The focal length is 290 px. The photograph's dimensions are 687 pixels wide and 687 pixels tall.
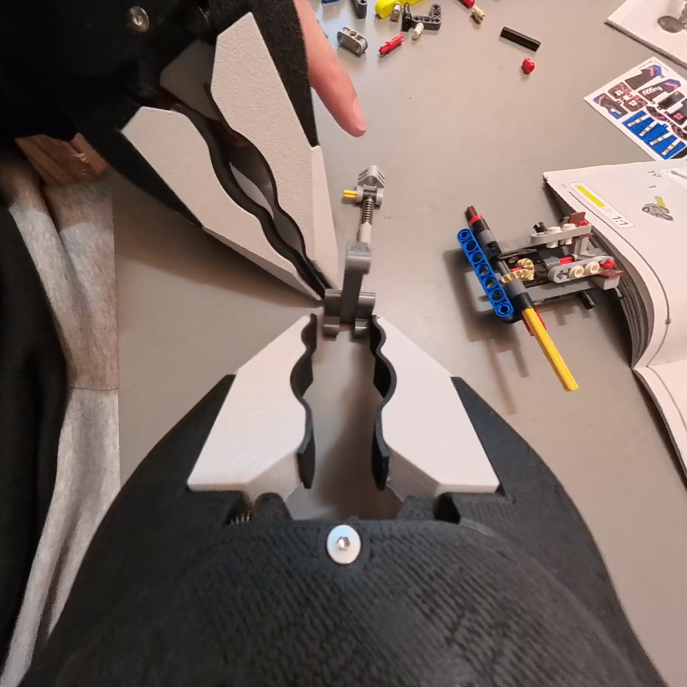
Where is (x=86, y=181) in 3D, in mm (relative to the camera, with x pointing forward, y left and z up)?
(241, 215, 135)

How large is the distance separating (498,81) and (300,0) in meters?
0.18

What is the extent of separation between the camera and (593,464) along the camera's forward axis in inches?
5.57

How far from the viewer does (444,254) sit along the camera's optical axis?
0.17 meters

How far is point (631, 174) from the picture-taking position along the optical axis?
7.43 inches

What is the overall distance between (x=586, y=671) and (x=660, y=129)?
1.062ft

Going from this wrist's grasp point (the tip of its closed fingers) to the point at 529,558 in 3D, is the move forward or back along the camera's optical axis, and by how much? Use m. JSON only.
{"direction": "back", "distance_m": 0.101}

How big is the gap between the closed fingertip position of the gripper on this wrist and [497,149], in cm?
16.3

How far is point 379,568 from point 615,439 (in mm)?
164

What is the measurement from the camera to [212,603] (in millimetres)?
43

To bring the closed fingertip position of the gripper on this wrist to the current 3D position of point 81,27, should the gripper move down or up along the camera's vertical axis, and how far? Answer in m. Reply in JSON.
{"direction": "up", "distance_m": 0.086}

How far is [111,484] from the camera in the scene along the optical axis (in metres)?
0.19

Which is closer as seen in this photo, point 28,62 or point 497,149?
point 28,62

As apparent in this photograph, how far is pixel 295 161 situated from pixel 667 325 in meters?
0.19

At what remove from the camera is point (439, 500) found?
0.06m

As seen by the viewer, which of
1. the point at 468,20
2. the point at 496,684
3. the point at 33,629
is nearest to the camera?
the point at 496,684

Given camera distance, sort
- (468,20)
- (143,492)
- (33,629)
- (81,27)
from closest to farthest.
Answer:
(143,492)
(81,27)
(33,629)
(468,20)

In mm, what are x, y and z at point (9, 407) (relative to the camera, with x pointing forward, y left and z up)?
(149, 173, -33)

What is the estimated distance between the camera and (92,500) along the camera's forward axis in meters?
0.18

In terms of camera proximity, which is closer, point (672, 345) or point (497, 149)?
point (672, 345)

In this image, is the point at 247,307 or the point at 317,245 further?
the point at 247,307

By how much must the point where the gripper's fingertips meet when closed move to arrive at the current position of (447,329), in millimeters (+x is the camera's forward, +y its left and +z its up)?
(6, -57, -6)

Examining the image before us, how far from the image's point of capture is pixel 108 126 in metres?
0.11

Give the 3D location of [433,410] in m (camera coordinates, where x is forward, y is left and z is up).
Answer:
(0.081, -0.025, -0.019)

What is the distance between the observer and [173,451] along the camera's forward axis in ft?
0.23

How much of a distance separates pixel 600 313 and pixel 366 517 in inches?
6.69
